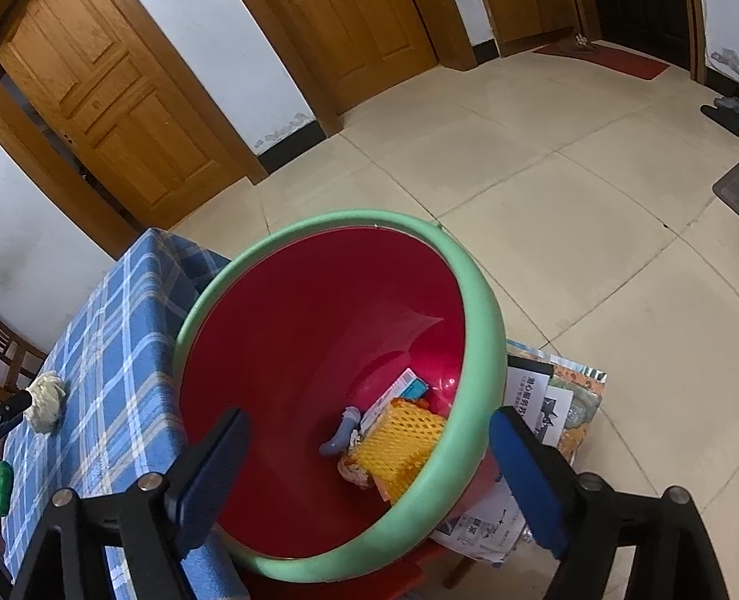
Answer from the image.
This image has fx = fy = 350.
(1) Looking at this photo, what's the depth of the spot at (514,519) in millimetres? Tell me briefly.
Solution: The camera is 274 mm from the spot at (514,519).
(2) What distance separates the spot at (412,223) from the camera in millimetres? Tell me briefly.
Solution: That's 203 mm.
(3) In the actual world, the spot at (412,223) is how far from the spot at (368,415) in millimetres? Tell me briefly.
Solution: Straight line: 260 mm.
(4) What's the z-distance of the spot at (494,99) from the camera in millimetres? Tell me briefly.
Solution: Around 1293 mm.
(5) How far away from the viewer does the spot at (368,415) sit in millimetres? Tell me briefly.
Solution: Roughly 388 mm.
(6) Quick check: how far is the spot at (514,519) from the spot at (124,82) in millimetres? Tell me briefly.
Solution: 2149 mm
